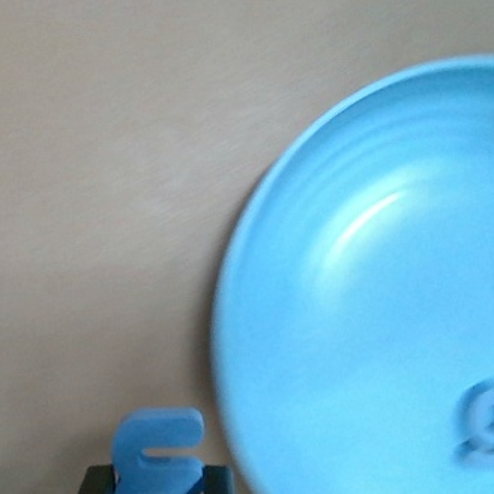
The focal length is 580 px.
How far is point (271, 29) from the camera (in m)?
0.221
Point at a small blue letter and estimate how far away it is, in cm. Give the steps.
Pixel: (158, 478)
Edges: (114, 479), (201, 479)
Span in the image = 201 − 114 = 87 px
Real span ≈ 2.2 cm
Depth = focal length × real span ÷ span in the image = 580 × 2.2 ÷ 87 = 14.7 cm
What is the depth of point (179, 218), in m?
0.219
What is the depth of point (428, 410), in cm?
22.3
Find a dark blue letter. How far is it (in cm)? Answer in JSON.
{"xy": [490, 421], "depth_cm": 22.4}
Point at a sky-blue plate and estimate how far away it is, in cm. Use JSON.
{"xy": [373, 298], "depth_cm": 22.1}
